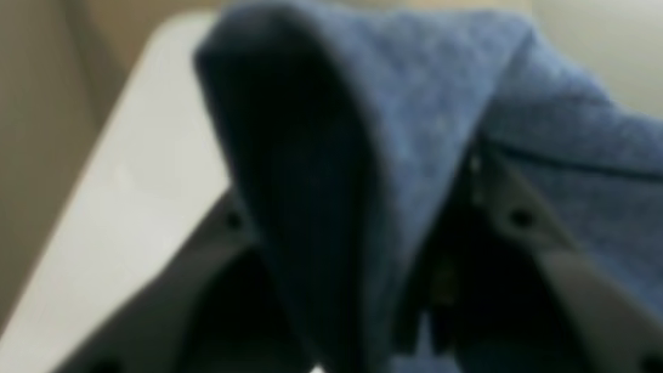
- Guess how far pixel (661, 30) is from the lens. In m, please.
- 0.561 m.
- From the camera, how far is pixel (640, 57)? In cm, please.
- 58.9 cm.
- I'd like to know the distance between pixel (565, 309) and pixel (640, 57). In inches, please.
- 23.5 in.
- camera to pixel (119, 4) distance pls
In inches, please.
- 29.8 in.
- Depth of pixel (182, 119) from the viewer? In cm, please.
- 55.9 cm.
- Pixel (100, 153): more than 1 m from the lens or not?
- Nope.
